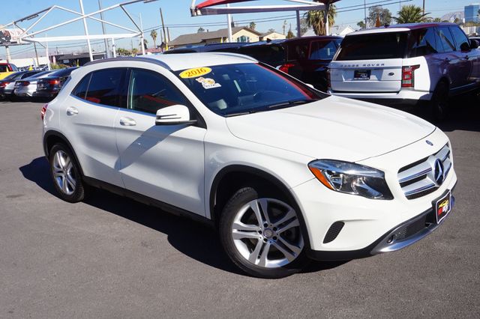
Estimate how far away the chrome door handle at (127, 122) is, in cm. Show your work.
Edge pixels: (119, 120), (136, 122)
Real size ~ 14.0 cm
Size in the image = sqrt((136 - 119)**2 + (122 - 120)**2) = 17 px
Focal length ~ 440 px
Distance = focal length * real size / size in the image = 440 * 14.0 / 17 = 362.4 cm
